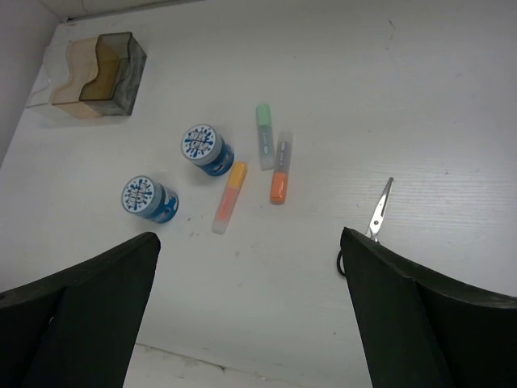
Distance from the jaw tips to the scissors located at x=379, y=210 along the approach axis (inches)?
About 7.5 in.

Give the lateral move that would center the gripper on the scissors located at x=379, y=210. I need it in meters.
0.174 m right.

